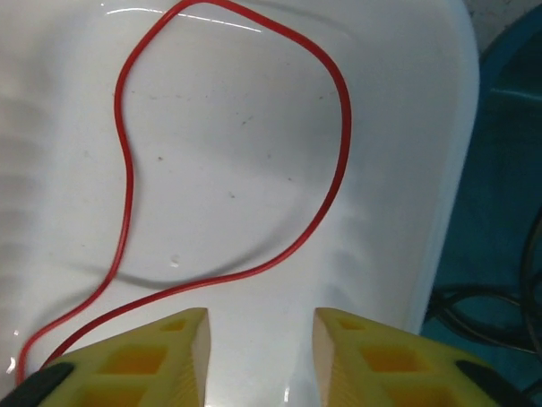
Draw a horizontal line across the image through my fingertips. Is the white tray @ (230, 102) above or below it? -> above
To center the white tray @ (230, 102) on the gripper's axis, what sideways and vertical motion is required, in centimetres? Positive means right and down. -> [-1.3, -4.1]
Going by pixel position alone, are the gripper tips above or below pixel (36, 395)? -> above
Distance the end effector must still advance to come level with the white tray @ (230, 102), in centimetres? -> 8.7
